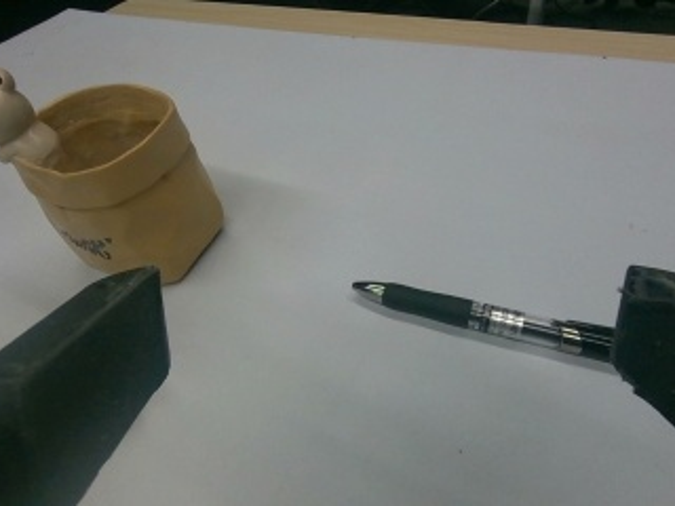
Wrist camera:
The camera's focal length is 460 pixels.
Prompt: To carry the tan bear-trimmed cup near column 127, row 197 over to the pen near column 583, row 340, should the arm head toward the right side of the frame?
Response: yes

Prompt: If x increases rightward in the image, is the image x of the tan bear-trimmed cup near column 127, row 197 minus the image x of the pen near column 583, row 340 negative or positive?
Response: negative

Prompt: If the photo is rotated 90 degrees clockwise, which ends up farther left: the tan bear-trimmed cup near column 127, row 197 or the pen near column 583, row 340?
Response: the pen

